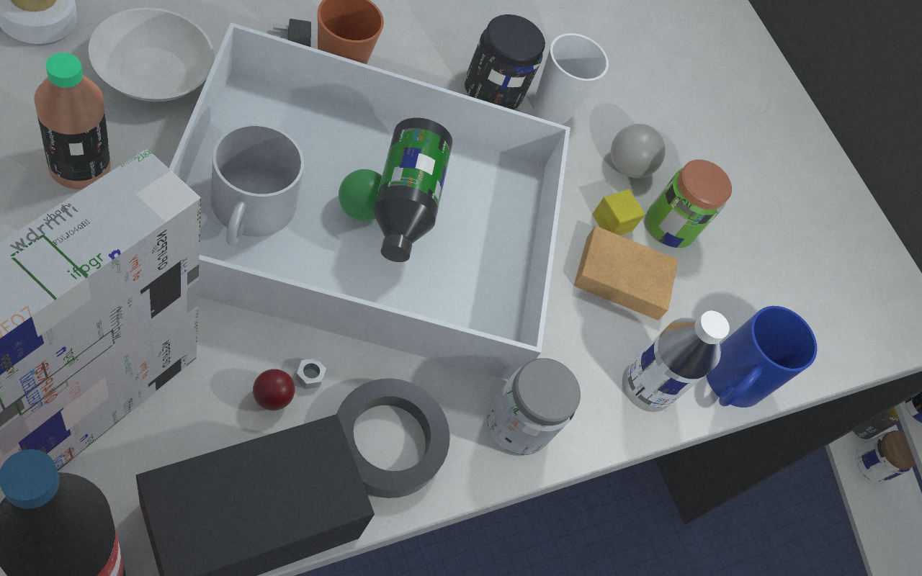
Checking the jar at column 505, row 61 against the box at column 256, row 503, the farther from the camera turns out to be the jar.
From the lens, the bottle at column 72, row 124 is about 86.7 cm away.
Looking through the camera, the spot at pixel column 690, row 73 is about 128.3 cm away.
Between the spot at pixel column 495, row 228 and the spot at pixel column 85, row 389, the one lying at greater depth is the spot at pixel column 495, row 228.
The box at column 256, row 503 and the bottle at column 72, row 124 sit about 40.0 cm from each other.
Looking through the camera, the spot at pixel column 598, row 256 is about 105.3 cm away.
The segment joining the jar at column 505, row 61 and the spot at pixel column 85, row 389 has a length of 60.0 cm.
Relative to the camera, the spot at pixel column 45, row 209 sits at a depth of 93.6 cm.
